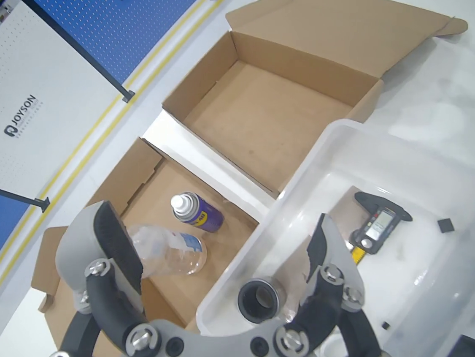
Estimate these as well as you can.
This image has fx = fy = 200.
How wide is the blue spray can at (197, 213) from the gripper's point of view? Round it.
About 4 centimetres.
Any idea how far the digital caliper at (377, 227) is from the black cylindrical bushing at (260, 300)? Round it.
My estimate is 18 centimetres.
